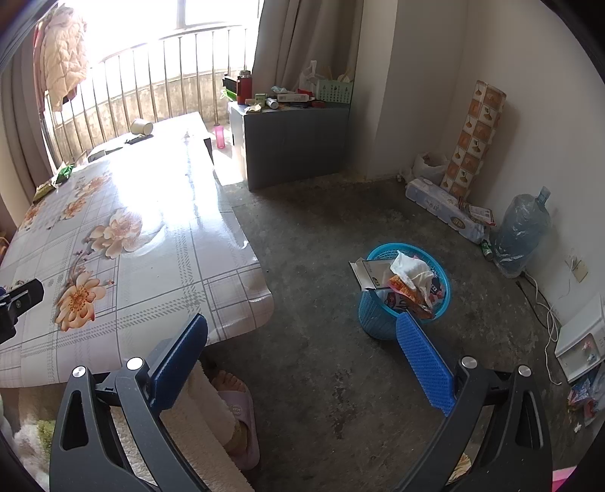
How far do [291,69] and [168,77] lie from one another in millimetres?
1329

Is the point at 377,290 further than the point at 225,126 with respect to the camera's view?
No

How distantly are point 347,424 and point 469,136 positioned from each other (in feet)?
4.465

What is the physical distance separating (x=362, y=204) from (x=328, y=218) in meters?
0.229

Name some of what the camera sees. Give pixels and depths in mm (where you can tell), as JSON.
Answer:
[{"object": "water jug", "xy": [524, 231]}, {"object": "tissue", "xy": [412, 269], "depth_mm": 524}, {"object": "long pack", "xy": [442, 212], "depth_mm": 1069}, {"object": "patterned roll", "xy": [477, 136], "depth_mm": 836}, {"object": "blue basket", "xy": [382, 322], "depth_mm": 565}, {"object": "grey cabinet", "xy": [299, 144], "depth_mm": 1072}]

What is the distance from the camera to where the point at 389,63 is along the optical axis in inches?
31.14

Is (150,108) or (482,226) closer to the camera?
(482,226)

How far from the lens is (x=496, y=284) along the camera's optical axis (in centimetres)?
81.4

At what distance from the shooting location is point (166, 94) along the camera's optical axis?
1.533 m

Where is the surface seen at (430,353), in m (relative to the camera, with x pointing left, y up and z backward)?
(-0.049, -0.039, -0.072)

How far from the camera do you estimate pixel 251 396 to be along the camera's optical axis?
0.521 m

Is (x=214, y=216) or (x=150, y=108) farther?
(x=150, y=108)

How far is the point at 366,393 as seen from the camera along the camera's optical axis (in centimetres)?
54.7

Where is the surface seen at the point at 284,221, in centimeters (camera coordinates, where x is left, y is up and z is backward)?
(7.0, 12.9, -100.9)

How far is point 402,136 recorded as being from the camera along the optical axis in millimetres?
1148

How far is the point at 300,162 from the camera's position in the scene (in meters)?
1.157

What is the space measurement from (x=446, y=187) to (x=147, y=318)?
1454 millimetres

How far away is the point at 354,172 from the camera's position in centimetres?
134.3
